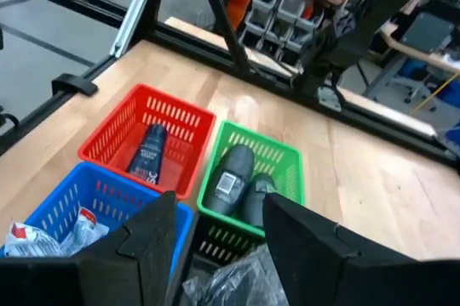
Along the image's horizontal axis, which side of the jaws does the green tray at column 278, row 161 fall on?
right
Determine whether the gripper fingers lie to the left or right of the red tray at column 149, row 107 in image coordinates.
right
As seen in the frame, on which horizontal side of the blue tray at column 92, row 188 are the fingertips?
right
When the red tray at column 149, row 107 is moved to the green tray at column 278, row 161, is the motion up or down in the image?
down
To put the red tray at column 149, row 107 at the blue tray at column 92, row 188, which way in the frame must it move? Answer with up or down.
down
